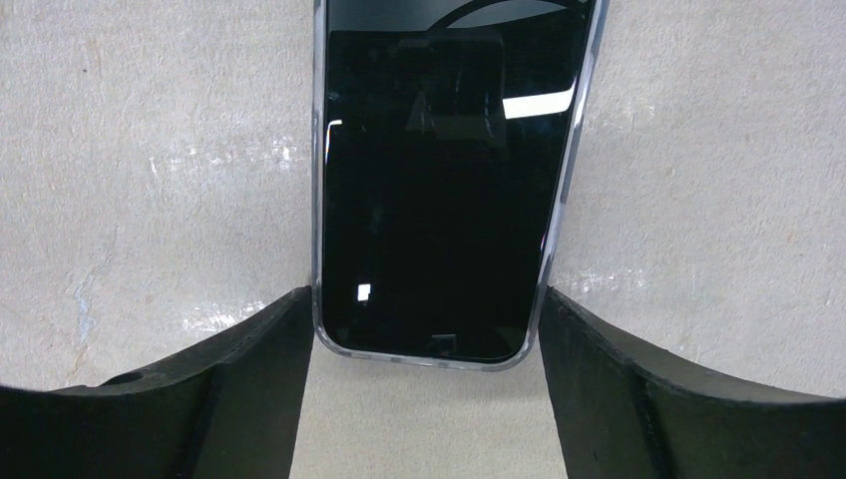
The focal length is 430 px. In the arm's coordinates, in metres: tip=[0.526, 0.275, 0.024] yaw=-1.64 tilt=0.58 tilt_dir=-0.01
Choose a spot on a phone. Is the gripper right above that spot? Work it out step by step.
Phone: at (453, 77)
Spot straight below the gripper: (425, 322)
Gap right in the image ≈ 0.008 m
Gap up in the image ≈ 0.078 m
Image right, in the arm's axes = (cos(yaw), sin(yaw)) = (cos(-1.64), sin(-1.64)) = (-0.069, -0.998)
Image up, in the arm's axes = (-sin(yaw), cos(yaw)) = (0.998, -0.069)
Move = gap right * image right + gap up * image up = 0.008 * (-0.069, -0.998) + 0.078 * (0.998, -0.069) = (0.077, -0.013) m
Target = tip + move = (0.526, 0.275) + (0.077, -0.013) = (0.603, 0.262) m
Length of the move = sqrt(0.077^2 + (-0.013)^2) = 0.078 m
Lined up (within 0.02 m)? 0.078 >= 0.02, so no
